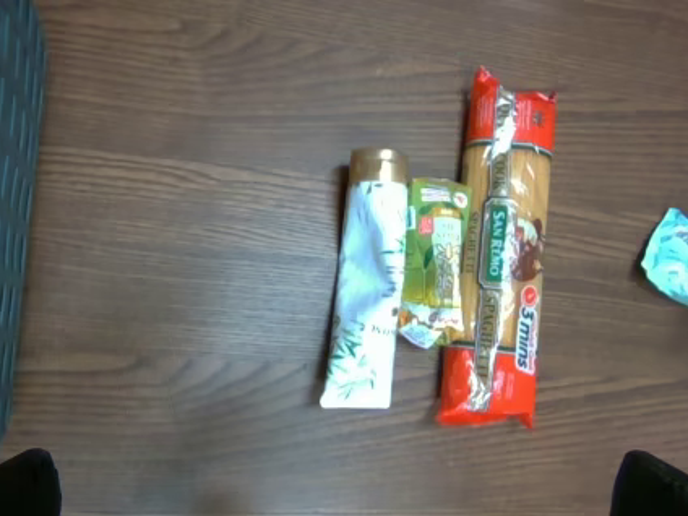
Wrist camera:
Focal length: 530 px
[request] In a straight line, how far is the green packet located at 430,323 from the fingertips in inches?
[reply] 13.5 inches
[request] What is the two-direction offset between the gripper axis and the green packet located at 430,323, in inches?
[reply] right: 3.3 inches; down: 5.4 inches
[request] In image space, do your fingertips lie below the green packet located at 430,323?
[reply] yes
